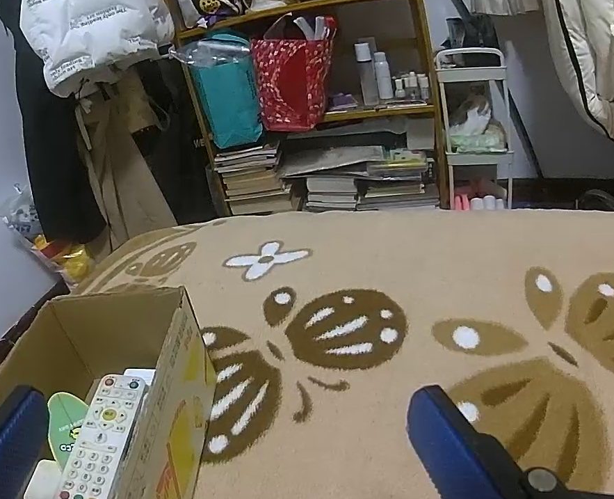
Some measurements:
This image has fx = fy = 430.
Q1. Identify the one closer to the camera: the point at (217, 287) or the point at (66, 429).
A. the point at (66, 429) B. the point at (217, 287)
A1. A

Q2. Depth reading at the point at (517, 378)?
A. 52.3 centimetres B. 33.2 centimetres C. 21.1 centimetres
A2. B

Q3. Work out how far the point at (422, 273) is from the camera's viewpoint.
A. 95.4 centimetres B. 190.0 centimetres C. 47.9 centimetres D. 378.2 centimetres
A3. C

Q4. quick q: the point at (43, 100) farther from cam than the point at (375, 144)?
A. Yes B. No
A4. B

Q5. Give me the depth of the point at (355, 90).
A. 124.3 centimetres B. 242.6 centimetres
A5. A

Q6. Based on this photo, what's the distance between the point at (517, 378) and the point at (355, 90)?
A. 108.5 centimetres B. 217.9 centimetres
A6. A

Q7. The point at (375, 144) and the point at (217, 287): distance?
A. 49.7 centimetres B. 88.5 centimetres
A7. B

